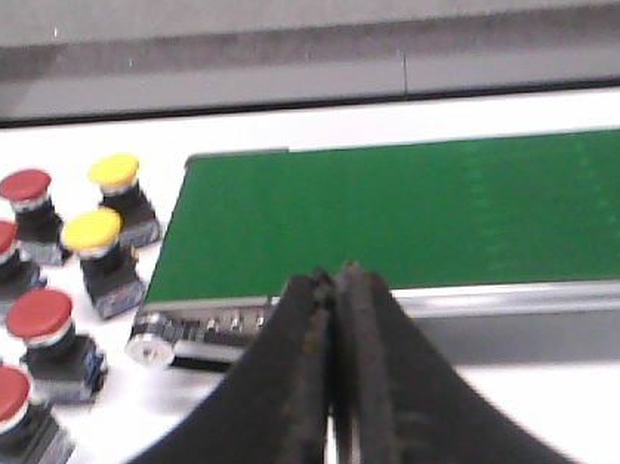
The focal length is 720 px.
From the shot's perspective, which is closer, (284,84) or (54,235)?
(54,235)

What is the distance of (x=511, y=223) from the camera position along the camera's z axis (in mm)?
445

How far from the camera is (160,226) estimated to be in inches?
23.39

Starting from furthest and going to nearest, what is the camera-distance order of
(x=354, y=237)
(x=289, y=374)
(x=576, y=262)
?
(x=354, y=237)
(x=576, y=262)
(x=289, y=374)

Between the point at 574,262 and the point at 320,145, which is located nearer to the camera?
the point at 574,262

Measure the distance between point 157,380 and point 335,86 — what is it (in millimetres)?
334

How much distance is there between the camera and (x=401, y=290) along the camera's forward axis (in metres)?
0.418

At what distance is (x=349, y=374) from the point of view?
10.4 centimetres

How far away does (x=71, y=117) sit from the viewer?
0.736 meters

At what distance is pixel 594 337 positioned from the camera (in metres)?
0.462

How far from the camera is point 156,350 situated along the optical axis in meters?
0.419

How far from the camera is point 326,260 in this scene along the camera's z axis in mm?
443

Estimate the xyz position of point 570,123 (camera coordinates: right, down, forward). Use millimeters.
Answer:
(228, -95, 625)

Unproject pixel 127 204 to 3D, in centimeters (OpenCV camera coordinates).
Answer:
(-13.6, -2.1, 54.8)

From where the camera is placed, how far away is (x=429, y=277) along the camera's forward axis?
1.386 feet

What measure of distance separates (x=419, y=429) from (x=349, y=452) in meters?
0.037

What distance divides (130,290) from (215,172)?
0.330 feet

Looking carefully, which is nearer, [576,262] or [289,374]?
[289,374]

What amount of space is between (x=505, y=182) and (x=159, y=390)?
10.21 inches

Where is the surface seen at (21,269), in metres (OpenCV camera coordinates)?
(-0.198, 0.025, 0.513)

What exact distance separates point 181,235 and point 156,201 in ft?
0.500

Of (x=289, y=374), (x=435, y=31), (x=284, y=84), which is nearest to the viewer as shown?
(x=289, y=374)

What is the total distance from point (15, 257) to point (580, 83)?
1.656 ft
